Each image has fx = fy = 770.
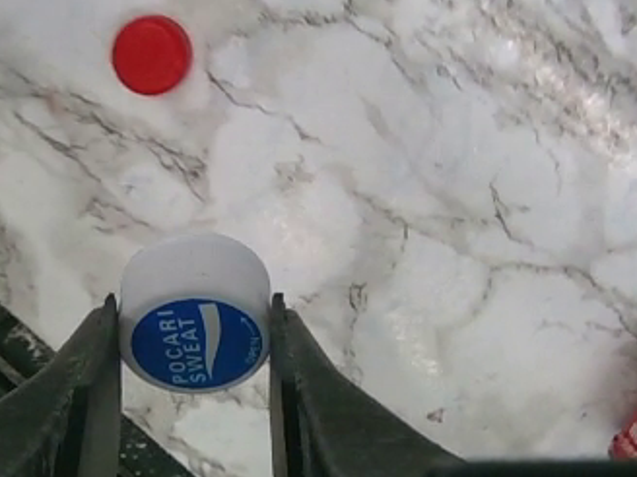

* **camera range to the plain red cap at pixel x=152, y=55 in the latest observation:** 12 in
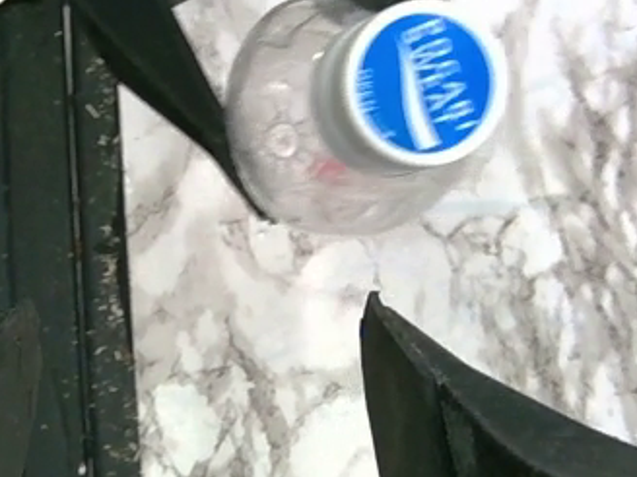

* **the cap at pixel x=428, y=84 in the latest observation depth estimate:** 5 in
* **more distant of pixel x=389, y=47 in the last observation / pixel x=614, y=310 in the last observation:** Pixel x=614, y=310 in the last observation
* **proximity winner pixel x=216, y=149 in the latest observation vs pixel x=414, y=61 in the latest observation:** Pixel x=414, y=61 in the latest observation
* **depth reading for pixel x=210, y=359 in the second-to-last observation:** 6 in
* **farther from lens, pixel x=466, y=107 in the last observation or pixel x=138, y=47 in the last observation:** Pixel x=138, y=47 in the last observation
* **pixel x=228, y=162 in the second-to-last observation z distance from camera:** 13 in
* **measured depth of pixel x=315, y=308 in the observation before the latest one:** 13 in
